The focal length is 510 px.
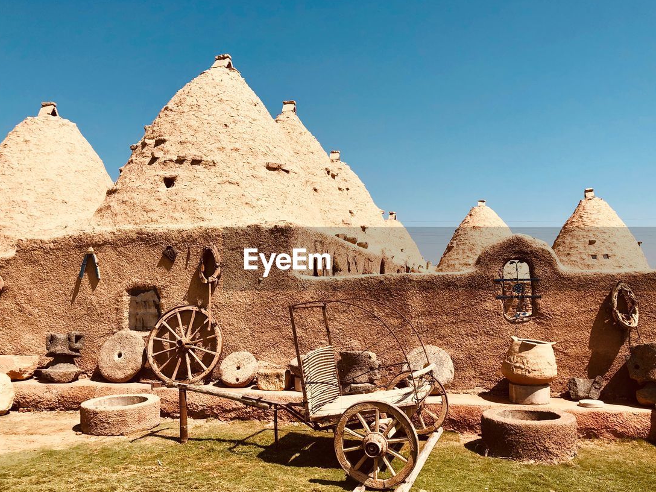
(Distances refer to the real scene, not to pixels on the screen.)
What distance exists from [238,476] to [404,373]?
103 inches

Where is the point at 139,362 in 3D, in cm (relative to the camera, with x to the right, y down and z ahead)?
(-352, 217, 948)

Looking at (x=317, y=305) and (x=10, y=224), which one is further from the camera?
(x=10, y=224)

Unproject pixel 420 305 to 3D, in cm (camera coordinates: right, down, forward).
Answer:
(153, 99, 831)

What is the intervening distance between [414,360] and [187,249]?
477cm

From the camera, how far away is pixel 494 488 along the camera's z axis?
5186 millimetres

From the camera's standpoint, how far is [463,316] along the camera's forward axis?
8.09 metres

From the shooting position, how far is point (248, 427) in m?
7.94

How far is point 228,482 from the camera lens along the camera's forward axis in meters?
5.58

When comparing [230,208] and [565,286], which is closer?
[565,286]

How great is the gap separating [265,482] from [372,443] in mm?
1353

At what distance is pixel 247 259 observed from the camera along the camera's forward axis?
9.31 m

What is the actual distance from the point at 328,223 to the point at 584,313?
911 centimetres

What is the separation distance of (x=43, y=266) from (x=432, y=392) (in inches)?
328

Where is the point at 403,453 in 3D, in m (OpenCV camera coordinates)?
(0.95, 2.61, 6.28)

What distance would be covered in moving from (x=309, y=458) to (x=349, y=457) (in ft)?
1.69

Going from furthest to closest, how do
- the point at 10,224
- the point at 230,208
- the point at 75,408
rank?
the point at 10,224
the point at 230,208
the point at 75,408

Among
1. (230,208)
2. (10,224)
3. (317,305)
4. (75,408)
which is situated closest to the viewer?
(317,305)

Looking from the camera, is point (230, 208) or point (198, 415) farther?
point (230, 208)

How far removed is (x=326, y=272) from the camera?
11.0 meters

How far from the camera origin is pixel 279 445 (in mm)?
6933

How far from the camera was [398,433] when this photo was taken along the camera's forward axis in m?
6.80

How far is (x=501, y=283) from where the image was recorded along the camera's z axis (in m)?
7.98
